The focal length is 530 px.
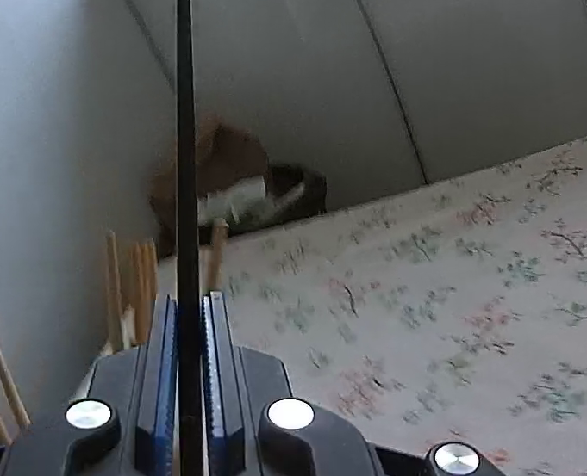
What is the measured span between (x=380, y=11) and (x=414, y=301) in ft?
1.936

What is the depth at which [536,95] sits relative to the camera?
0.860 meters

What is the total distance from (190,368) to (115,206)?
0.701m

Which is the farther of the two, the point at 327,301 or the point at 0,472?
the point at 327,301

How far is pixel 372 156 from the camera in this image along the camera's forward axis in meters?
0.981

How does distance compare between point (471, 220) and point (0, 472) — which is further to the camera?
point (471, 220)

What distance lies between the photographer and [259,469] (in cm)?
7.5

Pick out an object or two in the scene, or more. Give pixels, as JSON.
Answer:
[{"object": "black chopstick", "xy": [185, 163]}]

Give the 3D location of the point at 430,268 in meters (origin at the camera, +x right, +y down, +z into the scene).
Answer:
(0.121, 0.028, 0.458)

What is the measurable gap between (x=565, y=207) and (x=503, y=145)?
0.528 meters

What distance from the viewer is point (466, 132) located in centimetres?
92.4

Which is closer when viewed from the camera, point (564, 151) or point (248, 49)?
point (564, 151)

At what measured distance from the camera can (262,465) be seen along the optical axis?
0.247 feet

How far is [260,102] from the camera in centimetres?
96.5

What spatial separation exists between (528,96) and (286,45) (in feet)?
1.470

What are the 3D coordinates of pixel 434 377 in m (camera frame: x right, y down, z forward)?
(0.101, 0.098, 0.357)

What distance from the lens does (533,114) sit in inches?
34.69

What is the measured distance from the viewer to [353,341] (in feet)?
1.383
